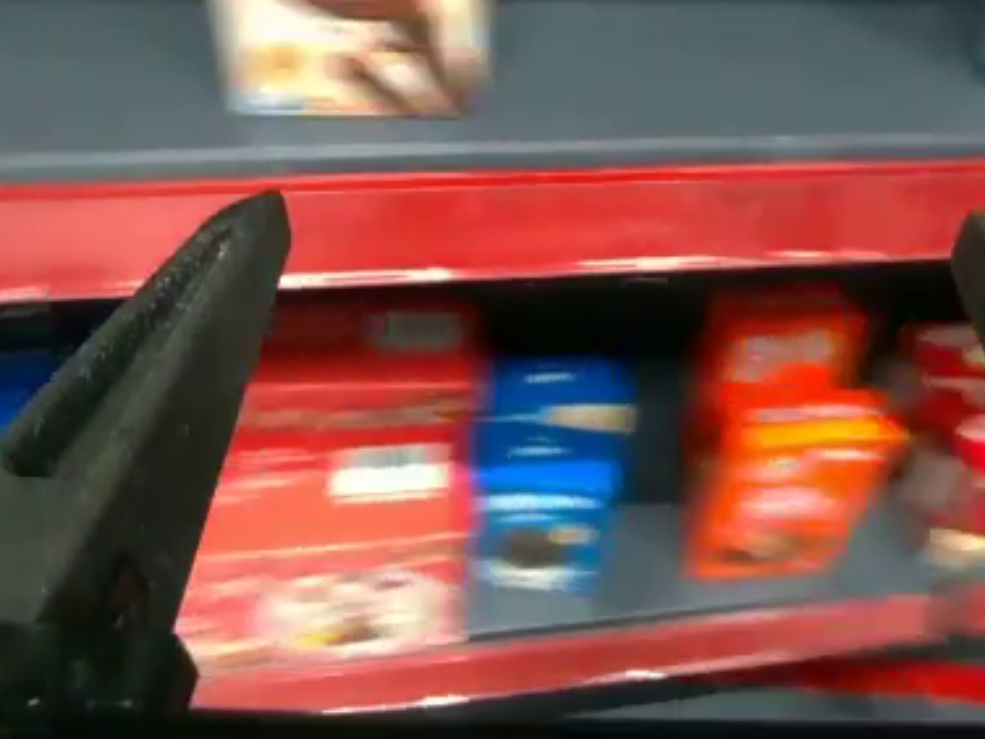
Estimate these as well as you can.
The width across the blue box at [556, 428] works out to 94 mm.
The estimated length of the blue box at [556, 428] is 166 mm.
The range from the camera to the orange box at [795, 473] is 575 mm.
